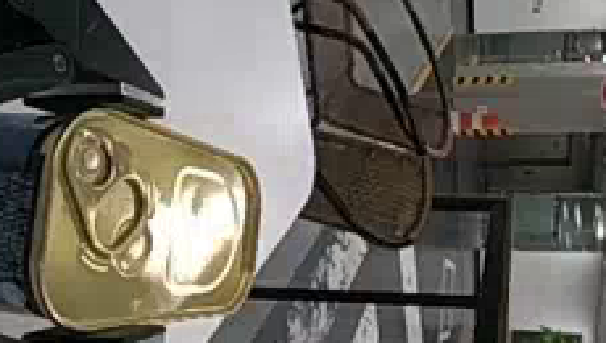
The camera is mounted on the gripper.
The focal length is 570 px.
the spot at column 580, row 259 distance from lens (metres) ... 7.8
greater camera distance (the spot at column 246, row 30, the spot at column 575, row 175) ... spot at column 575, row 175
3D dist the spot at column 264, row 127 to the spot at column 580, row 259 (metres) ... 8.6
